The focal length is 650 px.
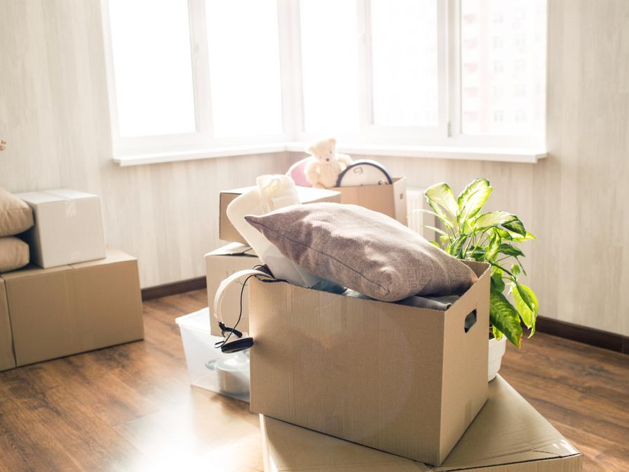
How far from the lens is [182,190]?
360cm

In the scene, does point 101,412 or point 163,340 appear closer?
point 101,412

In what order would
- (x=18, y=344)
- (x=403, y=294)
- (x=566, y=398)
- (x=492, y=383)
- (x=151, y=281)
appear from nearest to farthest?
(x=403, y=294) → (x=492, y=383) → (x=566, y=398) → (x=18, y=344) → (x=151, y=281)

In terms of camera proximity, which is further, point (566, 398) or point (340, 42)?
point (340, 42)

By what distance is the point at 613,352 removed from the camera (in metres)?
2.55

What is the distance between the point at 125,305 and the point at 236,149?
1245mm

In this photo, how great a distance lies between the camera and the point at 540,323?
2.81 m

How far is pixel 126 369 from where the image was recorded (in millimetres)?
2566

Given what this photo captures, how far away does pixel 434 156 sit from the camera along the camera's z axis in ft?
10.2

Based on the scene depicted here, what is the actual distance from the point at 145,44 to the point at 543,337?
245cm

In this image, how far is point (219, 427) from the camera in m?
2.06

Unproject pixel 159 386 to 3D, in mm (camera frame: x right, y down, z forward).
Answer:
(-567, 549, 2392)

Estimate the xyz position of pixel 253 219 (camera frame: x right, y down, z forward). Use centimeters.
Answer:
(-11, -3, 114)

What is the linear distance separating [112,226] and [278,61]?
1.46m

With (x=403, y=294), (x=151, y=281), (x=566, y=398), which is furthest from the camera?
(x=151, y=281)

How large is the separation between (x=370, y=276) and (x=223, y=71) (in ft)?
9.86

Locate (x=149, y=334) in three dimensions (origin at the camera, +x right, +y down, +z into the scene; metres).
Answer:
(-0.75, 0.45, 2.96)

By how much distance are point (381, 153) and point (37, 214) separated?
1661mm

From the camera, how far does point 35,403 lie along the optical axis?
2284 mm

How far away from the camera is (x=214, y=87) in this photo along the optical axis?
12.3 feet

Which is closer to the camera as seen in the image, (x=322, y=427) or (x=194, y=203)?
(x=322, y=427)

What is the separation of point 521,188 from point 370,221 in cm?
184

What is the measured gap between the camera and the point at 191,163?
3.61m
